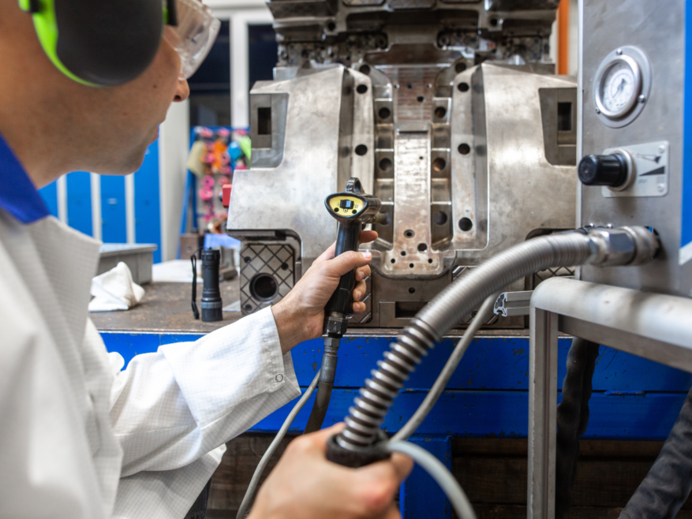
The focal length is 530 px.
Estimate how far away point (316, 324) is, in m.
0.694
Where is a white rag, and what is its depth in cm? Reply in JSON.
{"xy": [114, 289], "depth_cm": 95.4}
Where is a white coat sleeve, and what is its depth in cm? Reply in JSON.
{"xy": [200, 393], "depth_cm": 63.9}
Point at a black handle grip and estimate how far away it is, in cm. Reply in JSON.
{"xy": [349, 278], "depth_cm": 67.8}
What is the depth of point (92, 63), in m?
0.428
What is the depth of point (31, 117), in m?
0.444
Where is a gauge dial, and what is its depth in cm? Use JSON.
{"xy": [618, 87], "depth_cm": 48.3}
